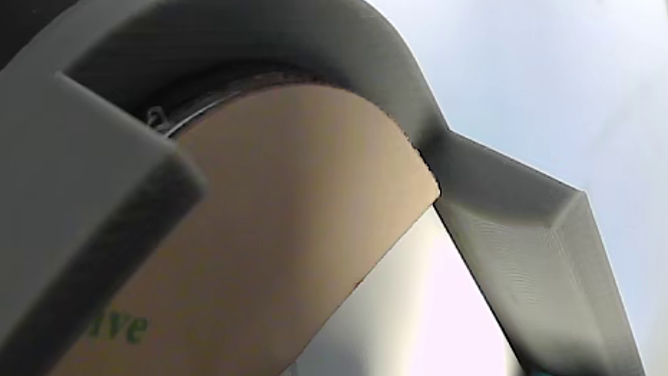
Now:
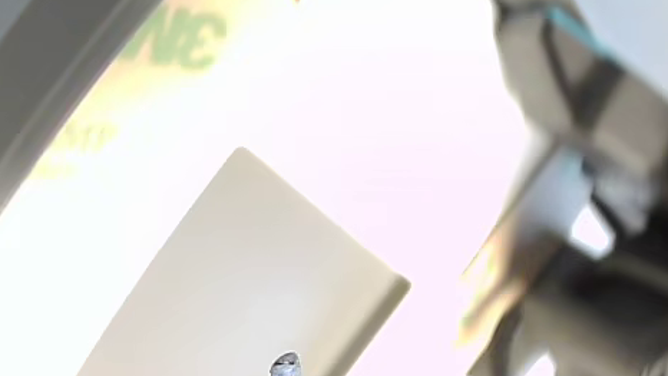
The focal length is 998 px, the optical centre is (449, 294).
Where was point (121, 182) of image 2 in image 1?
out of view
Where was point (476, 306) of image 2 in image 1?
out of view
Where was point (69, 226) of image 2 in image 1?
out of view
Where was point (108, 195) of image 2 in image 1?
out of view
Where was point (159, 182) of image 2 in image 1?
out of view
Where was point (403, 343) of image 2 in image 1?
out of view
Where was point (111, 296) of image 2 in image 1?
out of view
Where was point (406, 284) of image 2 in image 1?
out of view
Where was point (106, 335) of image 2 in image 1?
out of view
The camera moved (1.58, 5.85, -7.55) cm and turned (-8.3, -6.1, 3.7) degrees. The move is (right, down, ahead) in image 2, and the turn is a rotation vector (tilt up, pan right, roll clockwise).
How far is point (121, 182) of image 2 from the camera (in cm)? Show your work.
Same point in image 1: out of view, so can't triangulate
Estimated depth ≈ 17.8 cm
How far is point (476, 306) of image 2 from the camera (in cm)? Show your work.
Same point in image 1: out of view, so can't triangulate
Estimated depth ≈ 28.3 cm
